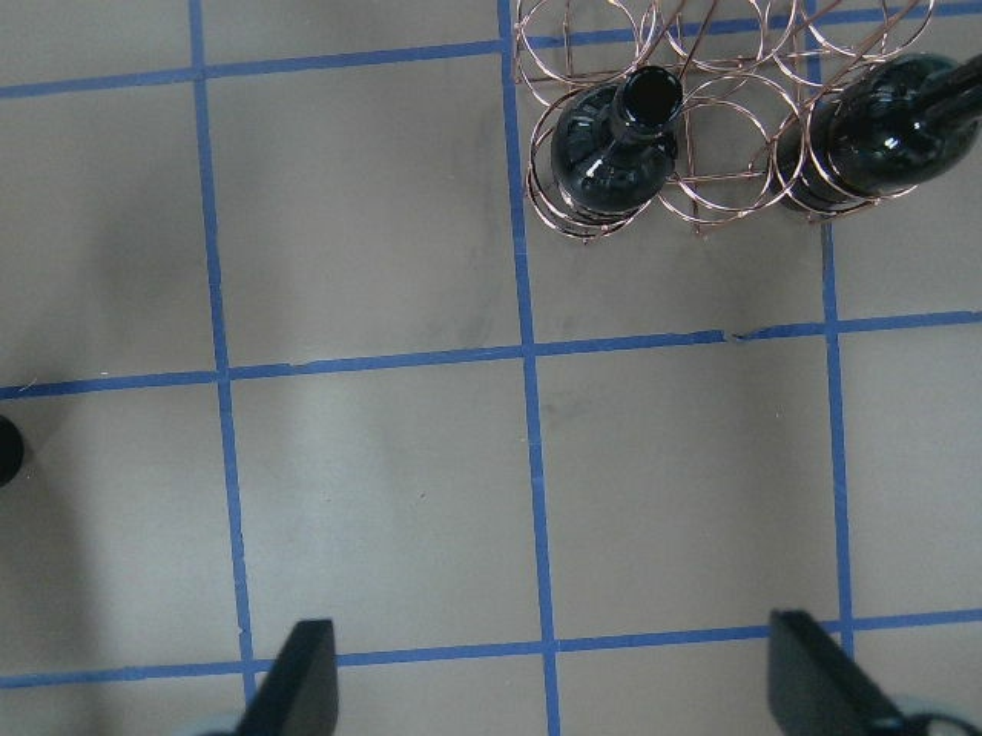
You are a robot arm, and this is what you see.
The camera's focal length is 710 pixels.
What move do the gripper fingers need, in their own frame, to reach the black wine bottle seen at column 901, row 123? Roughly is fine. 21 centimetres to the right, 17 centimetres up, 23 centimetres forward
